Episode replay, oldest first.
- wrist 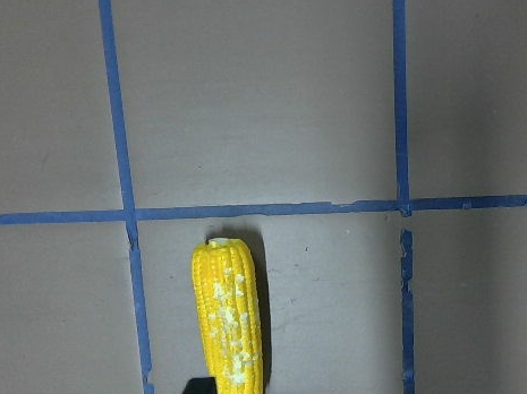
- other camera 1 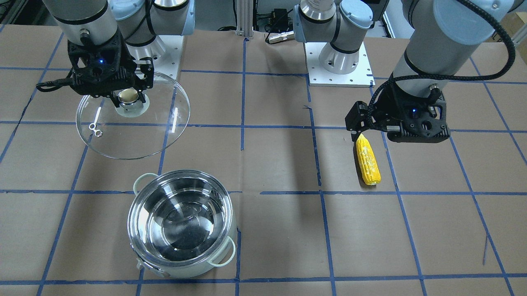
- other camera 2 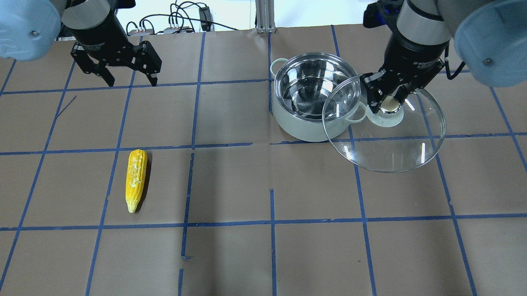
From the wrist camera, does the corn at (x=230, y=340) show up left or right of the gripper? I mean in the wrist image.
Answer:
I'd say left.
